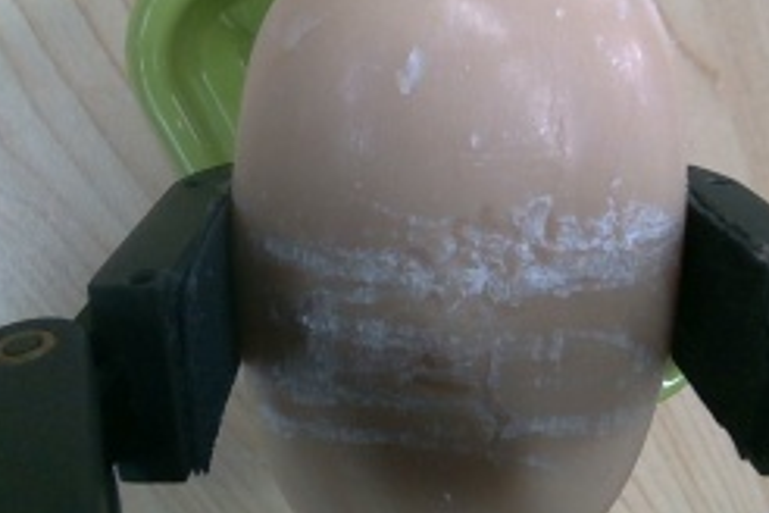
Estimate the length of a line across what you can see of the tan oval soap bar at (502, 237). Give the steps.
Real size ≈ 5.1 cm
Opposite edges: (236, 237), (679, 237)
Size in the image = 679 − 236 = 443 px
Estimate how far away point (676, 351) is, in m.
0.088
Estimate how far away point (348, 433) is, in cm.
7.8
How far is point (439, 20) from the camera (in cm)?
6.7
